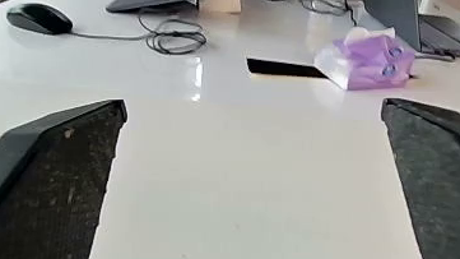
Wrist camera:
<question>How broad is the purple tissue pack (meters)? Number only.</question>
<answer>0.094</answer>
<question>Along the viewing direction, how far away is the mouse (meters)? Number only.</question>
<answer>0.626</answer>
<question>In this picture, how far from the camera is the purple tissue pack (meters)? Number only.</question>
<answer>0.574</answer>
